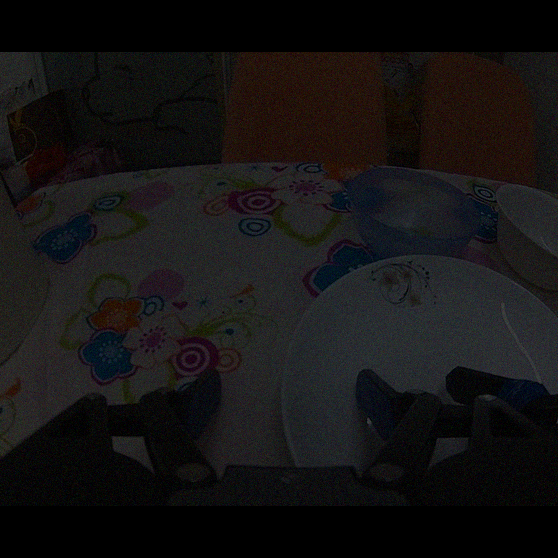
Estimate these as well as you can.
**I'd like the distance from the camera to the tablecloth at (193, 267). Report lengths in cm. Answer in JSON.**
{"estimate_cm": 23.2}

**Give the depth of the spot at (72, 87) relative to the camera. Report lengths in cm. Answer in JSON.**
{"estimate_cm": 104.7}

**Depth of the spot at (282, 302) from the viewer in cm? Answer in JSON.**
{"estimate_cm": 20.7}

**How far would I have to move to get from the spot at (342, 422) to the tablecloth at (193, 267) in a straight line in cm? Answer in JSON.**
{"estimate_cm": 15.0}

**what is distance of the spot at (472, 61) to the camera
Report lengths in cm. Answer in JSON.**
{"estimate_cm": 58.8}

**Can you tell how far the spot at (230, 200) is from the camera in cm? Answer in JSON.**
{"estimate_cm": 29.5}

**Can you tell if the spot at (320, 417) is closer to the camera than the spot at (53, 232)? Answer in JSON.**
{"estimate": true}

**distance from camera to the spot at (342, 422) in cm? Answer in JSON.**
{"estimate_cm": 13.6}

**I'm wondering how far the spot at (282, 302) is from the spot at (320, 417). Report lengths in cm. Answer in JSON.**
{"estimate_cm": 8.7}

